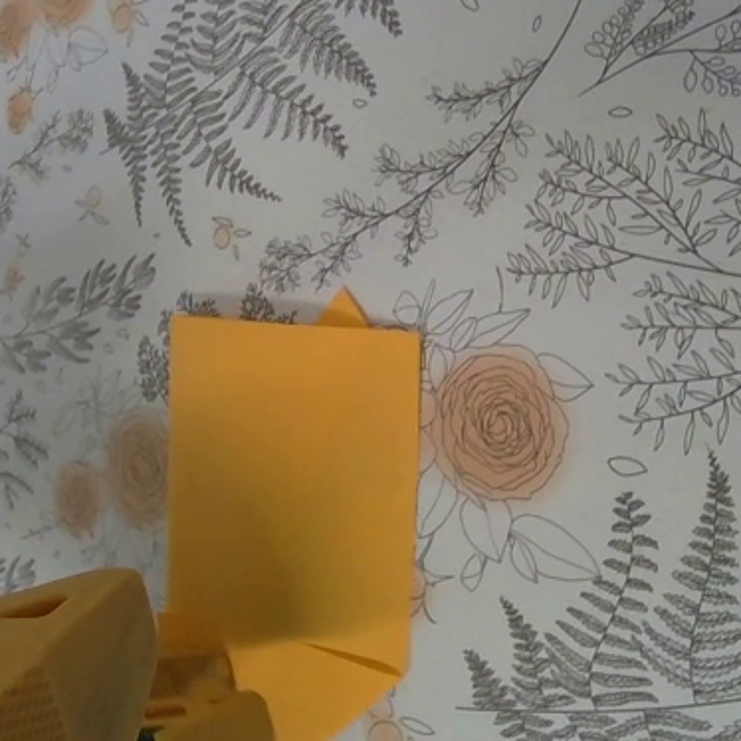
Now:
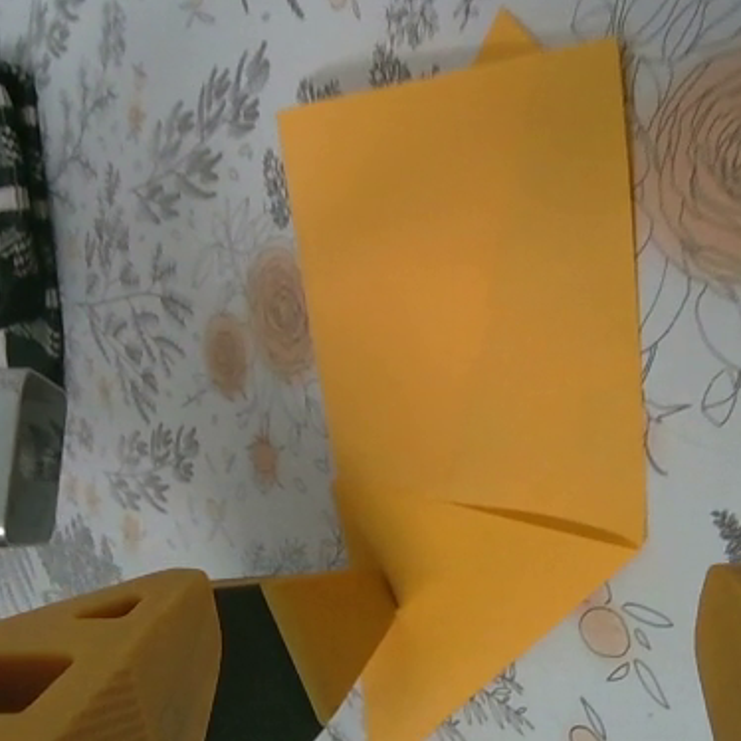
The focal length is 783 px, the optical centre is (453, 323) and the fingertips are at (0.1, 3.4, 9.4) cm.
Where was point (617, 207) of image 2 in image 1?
[410, 437]
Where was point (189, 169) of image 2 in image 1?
[63, 334]
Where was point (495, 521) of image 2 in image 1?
[302, 650]
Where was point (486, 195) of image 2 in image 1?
[323, 412]
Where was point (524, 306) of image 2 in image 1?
[342, 495]
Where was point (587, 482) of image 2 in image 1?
[377, 626]
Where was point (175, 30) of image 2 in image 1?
[67, 219]
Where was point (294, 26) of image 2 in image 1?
[181, 249]
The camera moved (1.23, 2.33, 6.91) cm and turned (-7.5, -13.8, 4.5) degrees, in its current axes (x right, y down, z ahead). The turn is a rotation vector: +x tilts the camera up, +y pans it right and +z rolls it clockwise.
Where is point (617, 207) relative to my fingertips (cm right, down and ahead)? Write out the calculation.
In image 1: (410, 437)
Lens distortion: small
Corrected for the turn = (410, 437) rotated by (7.5, 13.8, -4.5) degrees = (605, 330)
Shift in y = 330 - 207 = 123 px
Pixels from centre = 330 - 323 = 7 px
Depth = (focal length · move down - pixels from centre · move ahead) / shift = (783 · 2.33 - 7 · 6.91) / 123 = (1824.39 - 48.37) / 123 = 1776.02 / 123 = 14.4 cm
Right of the camera = (x - centre x) · depth / focal length = (617 - 453) · 14.4 / 783 = 3.0 cm
Down from the camera = (y - centre y) · depth / focal length = (207 - 323) · 14.4 / 783 = -2.1 cm
From the fingertips = (right, down, depth) - fingertips = (3.0, -2.1, 14.4) - (0.1, 3.4, 9.4) = (2.9, -5.5, 5.0) cm
If I closed now, would that point be between the fingertips? no
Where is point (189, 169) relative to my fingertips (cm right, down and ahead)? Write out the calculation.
In image 1: (63, 334)
Lens distortion: small
Corrected for the turn = (63, 334) rotated by (7.5, 13.8, -4.5) degrees = (274, 255)
Shift in y = 255 - 169 = 86 px
Pixels from centre = 255 - 323 = -68 px
Depth = (focal length · move down - pixels from centre · move ahead) / shift = (783 · 2.33 - (-68) · 6.91) / 86 = (1824.39 - (-469.88)) / 86 = 2294.27 / 86 = 26.7 cm
Right of the camera = (x - centre x) · depth / focal length = (189 - 453) · 26.7 / 783 = -9.0 cm
Down from the camera = (y - centre y) · depth / focal length = (169 - 323) · 26.7 / 783 = -5.3 cm
From the fingertips = (right, down, depth) - fingertips = (-9.0, -5.3, 26.7) - (0.1, 3.4, 9.4) = (-9.1, -8.7, 17.3) cm
If I closed now, would that point be between the fingertips? no
